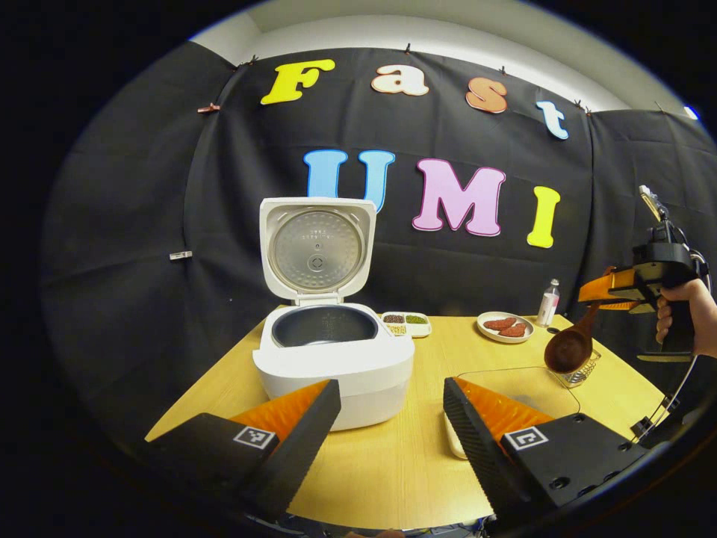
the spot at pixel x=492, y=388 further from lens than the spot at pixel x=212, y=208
no
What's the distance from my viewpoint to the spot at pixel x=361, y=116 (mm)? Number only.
719
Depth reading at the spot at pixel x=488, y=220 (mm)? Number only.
769
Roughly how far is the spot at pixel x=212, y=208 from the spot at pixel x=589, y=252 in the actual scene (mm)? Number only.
1643
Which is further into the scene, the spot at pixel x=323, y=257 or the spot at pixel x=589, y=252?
spot at pixel x=589, y=252
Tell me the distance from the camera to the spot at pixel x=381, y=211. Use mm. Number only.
809
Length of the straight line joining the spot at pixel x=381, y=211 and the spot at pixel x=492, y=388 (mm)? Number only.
697
